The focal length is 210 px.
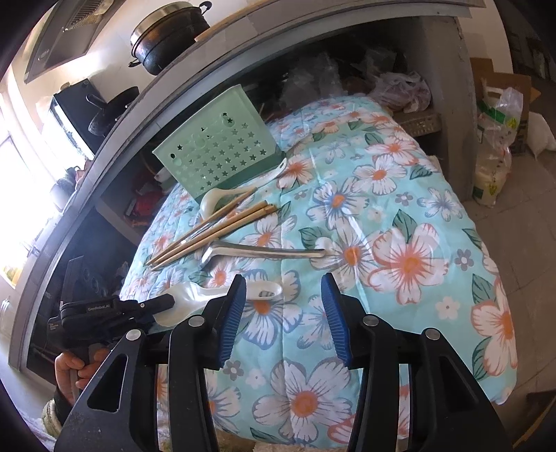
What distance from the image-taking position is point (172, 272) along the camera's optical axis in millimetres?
269

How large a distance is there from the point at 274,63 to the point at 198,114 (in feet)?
2.143

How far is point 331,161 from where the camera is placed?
26.4cm

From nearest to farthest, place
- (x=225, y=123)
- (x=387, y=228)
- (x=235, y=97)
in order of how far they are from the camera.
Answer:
(x=387, y=228), (x=235, y=97), (x=225, y=123)

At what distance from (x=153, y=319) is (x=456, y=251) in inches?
12.28

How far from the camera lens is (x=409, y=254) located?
0.477 ft

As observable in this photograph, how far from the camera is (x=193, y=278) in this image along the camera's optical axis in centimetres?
24.1

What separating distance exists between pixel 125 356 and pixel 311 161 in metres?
0.281

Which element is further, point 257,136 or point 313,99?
point 313,99

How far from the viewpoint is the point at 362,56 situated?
1.668 ft

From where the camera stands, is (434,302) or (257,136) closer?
(434,302)

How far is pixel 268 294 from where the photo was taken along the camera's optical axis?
6.92 inches

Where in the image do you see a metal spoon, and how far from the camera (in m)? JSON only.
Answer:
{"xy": [264, 252], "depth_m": 0.206}

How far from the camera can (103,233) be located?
1032mm

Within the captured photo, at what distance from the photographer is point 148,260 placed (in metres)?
0.337

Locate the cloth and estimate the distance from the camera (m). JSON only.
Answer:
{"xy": [400, 216], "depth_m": 0.171}

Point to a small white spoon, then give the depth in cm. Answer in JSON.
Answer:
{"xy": [215, 200], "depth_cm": 30.1}

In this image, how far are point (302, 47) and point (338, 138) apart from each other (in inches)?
21.02

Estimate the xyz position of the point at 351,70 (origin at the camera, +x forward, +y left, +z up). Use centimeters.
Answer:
(58.1, -23.8, 56.2)

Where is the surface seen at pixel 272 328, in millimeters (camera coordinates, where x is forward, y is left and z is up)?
(153, 9, -77)

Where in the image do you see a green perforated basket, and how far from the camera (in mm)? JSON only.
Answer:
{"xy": [215, 153], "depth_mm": 306}

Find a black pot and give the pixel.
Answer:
(167, 35)
